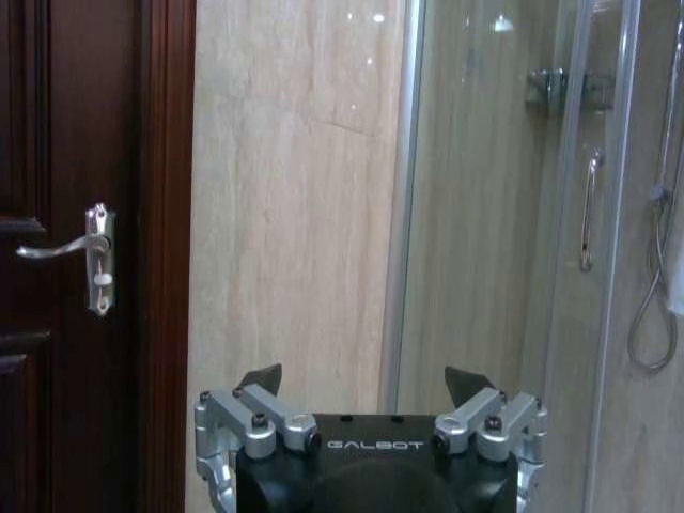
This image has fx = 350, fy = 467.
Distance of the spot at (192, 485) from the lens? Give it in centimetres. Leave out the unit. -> 60.0
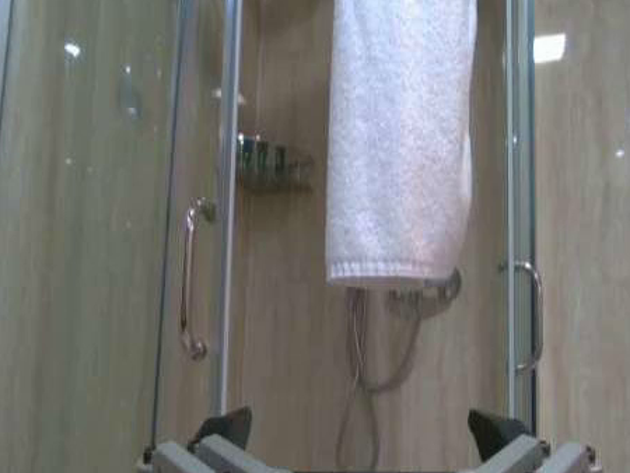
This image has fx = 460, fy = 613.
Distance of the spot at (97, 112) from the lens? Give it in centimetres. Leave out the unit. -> 67.3
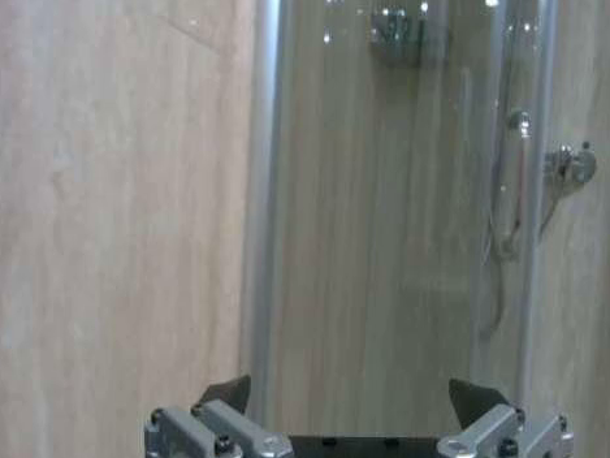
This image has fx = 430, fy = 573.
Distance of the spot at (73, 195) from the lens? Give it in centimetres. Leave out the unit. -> 42.3
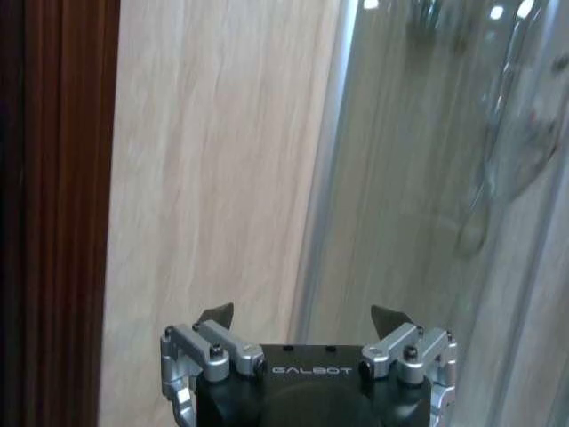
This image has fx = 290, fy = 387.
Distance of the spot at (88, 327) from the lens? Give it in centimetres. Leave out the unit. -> 26.6
